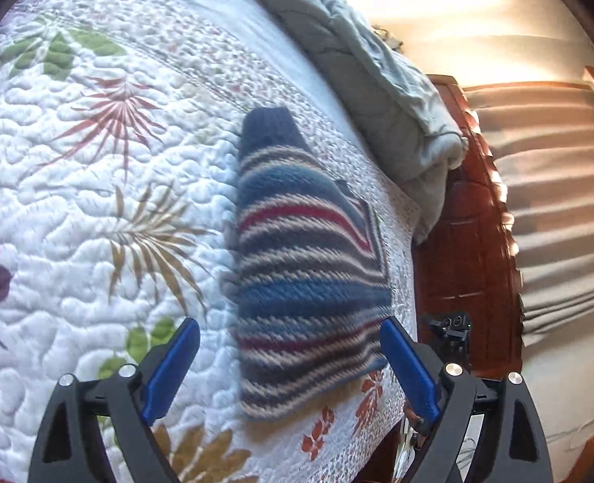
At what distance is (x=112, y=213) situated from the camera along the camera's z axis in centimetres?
12.3

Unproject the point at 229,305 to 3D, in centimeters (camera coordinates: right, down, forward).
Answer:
(-5.5, 5.3, 19.3)

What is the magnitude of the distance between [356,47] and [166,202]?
1.959 ft

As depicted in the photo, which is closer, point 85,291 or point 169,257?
point 85,291

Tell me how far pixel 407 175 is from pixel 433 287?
0.543 metres

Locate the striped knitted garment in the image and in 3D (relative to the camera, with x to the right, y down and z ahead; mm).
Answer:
(310, 267), at (10, 19, 179)

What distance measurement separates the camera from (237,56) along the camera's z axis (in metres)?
0.235

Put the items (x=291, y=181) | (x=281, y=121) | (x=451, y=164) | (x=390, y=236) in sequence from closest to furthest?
(x=291, y=181), (x=281, y=121), (x=390, y=236), (x=451, y=164)

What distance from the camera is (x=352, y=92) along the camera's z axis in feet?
1.819

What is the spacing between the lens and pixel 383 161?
69.6 centimetres

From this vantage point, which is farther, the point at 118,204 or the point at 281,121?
the point at 281,121

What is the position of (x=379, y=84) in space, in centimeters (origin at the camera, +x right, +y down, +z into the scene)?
(21.9, -41.7, 52.9)

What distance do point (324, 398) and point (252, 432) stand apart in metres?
0.129

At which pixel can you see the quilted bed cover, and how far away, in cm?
[90, 219], 10.9 cm

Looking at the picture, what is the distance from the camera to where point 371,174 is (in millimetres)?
547

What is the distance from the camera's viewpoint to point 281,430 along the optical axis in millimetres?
199

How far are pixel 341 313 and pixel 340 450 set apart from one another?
0.989ft

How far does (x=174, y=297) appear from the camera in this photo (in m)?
0.151

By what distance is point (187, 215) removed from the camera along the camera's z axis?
177 millimetres
